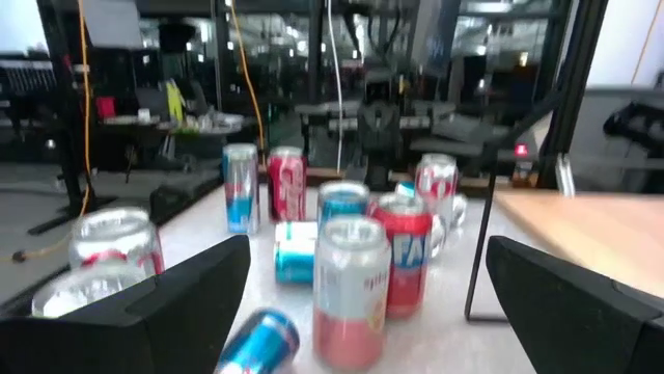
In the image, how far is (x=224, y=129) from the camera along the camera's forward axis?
2.062m

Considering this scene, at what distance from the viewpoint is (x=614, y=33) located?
2.346 metres

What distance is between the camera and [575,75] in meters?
0.648

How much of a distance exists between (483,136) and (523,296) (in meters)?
1.146

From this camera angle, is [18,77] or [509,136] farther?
[18,77]

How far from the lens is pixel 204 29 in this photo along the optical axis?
3199mm

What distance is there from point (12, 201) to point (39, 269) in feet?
4.936

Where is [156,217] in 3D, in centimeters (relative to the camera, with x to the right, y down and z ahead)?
(-30.4, 4.6, 56.8)

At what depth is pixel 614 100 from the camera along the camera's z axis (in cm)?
118.7

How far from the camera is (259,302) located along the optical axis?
0.382 meters

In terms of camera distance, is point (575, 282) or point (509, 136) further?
point (509, 136)

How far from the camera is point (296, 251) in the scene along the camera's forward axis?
40.2 cm

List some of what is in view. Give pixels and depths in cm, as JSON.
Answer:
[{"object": "cans", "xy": [351, 291], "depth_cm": 25.6}]

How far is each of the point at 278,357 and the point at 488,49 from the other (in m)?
3.606

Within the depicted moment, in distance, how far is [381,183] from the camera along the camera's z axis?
29.58 inches

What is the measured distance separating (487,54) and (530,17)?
504 millimetres

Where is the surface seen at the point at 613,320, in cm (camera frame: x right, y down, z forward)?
(5.2, 2.4, 6.2)

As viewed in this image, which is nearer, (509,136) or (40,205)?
(509,136)
